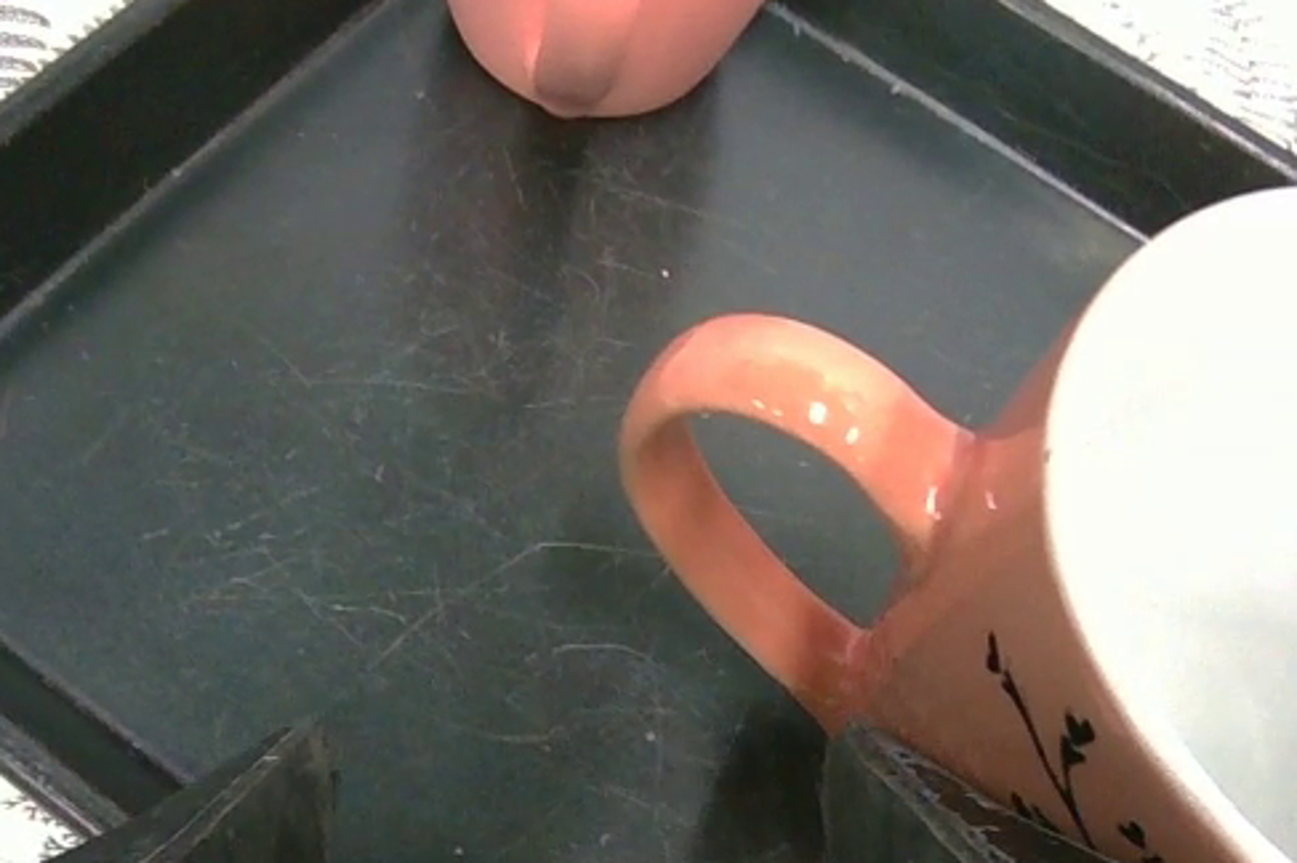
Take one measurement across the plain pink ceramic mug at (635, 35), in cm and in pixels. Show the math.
True size: about 5.5 cm
Endpoints: (462, 35), (739, 35)
Size in the image = 739 - 462 = 277 px
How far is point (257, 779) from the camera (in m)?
0.119
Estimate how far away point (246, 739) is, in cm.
18.5
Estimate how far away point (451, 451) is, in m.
0.209
